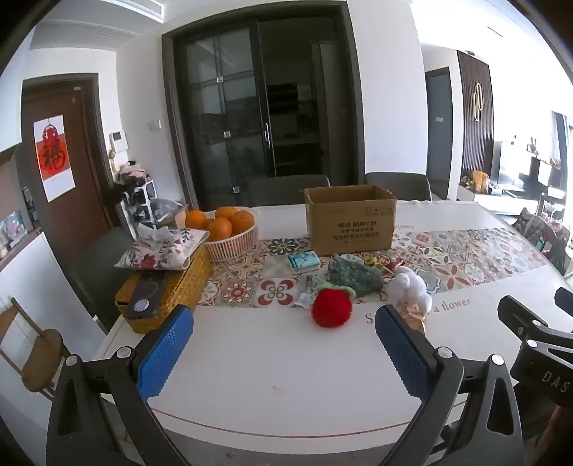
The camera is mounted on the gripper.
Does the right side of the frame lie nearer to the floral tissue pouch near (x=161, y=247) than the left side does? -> no
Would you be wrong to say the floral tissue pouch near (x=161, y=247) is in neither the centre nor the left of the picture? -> yes
